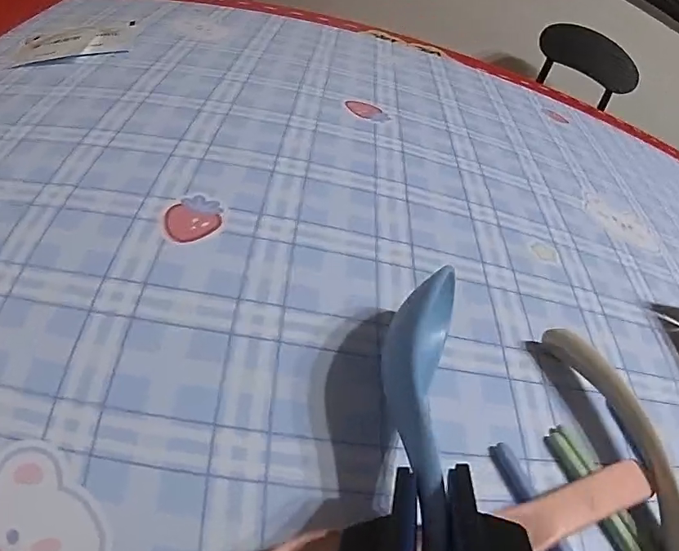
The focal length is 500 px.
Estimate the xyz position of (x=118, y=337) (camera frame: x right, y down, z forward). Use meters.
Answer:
(-0.072, 0.017, 0.153)

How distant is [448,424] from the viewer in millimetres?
157

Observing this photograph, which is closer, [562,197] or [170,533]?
[170,533]

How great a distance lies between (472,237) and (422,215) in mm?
27

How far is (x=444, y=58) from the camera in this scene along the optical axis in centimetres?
46.0

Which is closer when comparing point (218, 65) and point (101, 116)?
point (101, 116)

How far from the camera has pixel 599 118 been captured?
0.489 metres

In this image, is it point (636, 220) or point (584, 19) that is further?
point (584, 19)

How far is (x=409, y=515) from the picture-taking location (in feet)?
0.304

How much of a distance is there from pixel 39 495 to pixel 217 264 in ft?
0.340

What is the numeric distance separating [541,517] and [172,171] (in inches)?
8.03

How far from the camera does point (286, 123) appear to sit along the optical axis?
27.6 centimetres

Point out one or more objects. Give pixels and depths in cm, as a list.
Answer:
- chair [587,58]: 96.1 cm
- bunny-print tablecloth [100,204]: 19.5 cm

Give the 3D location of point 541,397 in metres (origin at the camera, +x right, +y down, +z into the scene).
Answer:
(0.076, 0.045, 0.175)

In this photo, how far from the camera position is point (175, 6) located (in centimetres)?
41.0

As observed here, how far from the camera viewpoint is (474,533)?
0.085 meters

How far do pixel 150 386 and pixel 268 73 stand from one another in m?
0.250

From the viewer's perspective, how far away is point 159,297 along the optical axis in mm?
169
